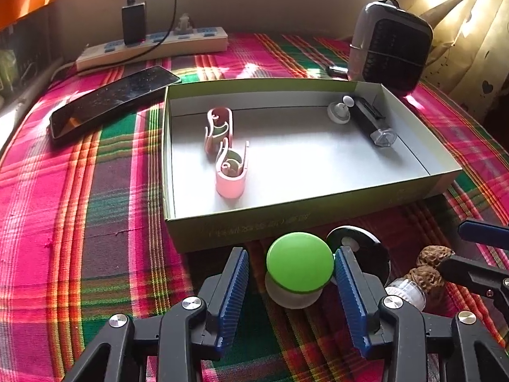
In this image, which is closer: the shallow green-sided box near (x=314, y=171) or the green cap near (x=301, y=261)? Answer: green cap
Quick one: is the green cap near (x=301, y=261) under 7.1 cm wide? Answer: Yep
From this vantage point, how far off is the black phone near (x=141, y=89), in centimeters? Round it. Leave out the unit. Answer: 23
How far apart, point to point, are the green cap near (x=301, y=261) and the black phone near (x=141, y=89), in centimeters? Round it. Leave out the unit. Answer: 25
